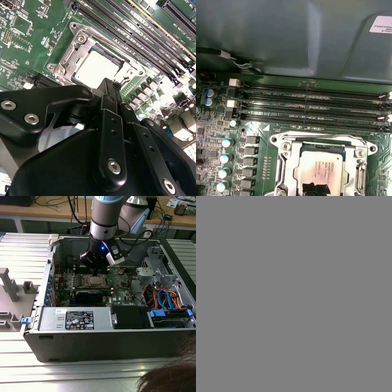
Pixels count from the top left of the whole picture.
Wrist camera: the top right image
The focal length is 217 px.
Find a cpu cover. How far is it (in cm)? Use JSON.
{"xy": [282, 164], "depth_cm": 20.3}
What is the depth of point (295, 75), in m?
0.216
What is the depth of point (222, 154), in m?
0.212
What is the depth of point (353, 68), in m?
0.178
